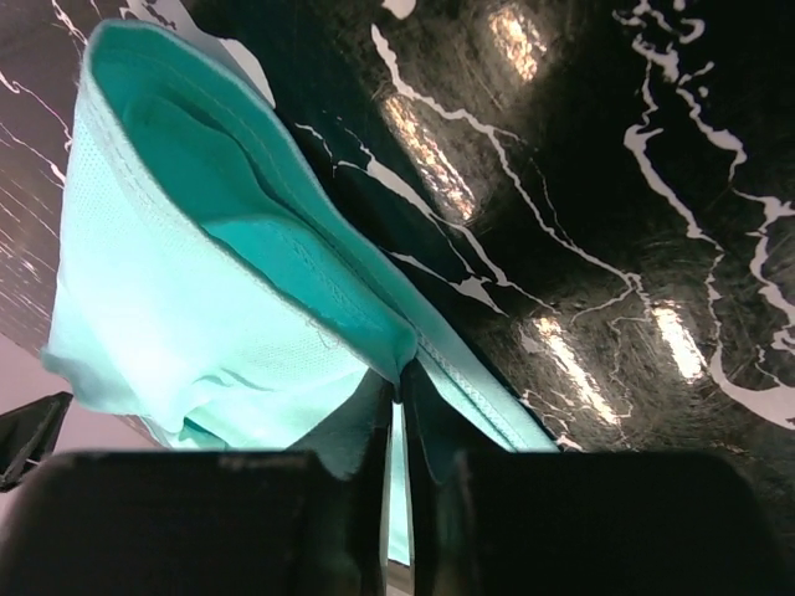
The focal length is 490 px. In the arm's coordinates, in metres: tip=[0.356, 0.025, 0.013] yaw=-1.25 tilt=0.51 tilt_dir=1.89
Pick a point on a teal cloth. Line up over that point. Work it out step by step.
Teal cloth: pixel (225, 309)
Spot straight below the gripper: (406, 351)
Error right in the image ≈ -0.068 m
Error up in the image ≈ -0.007 m (measured parallel to the ground, though from here the point appears above the landing spot)
Image right, in the arm's axes = (cos(yaw), sin(yaw)) = (cos(-1.25), sin(-1.25)) = (0.315, -0.949)
Image up, in the arm's axes = (-sin(yaw), cos(yaw)) = (0.949, 0.315)
Move = error right · image right + error up · image up = -0.068 · (0.315, -0.949) + (-0.007) · (0.949, 0.315) = (-0.028, 0.062) m
New position = tip + move = (0.356, 0.025) + (-0.028, 0.062) = (0.328, 0.087) m
Distance to move = √((-0.028)² + 0.062²) = 0.068 m
Lined up already (within 0.02 m)? 0.068 ≥ 0.02, so no
